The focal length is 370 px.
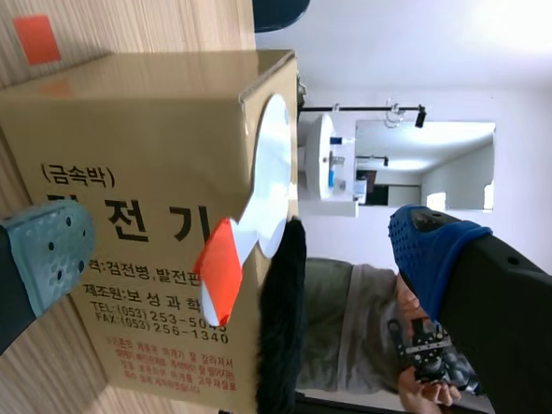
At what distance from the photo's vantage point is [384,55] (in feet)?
6.377

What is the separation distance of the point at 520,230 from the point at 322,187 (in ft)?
4.043

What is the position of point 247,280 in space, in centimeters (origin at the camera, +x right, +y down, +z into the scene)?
(-1.2, 3.1, 15.3)

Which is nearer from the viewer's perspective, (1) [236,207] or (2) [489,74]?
(1) [236,207]

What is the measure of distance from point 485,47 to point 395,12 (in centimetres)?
55.3

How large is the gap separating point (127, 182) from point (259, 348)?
3.75 inches

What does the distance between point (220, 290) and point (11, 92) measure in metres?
0.113

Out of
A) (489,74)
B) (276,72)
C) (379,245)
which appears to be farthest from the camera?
(379,245)

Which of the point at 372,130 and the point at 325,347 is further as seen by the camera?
the point at 372,130

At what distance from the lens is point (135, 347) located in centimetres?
19.5

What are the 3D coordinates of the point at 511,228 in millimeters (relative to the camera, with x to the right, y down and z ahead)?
(1442, 132, 2223)

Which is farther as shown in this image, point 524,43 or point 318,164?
point 318,164

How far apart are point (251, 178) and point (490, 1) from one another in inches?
70.05

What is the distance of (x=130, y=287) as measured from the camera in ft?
0.563

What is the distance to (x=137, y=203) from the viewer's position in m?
0.145

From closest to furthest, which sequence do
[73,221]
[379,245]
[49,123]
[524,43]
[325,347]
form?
[73,221], [49,123], [325,347], [524,43], [379,245]

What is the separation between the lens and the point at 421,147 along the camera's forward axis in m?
2.577

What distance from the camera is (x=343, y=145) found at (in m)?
2.508

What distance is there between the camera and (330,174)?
2472 millimetres

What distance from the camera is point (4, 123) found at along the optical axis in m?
0.138

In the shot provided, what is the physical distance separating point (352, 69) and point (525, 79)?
3.246ft

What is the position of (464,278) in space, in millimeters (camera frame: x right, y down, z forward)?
(44, 17, 85)

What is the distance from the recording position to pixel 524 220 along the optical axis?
86.79 inches
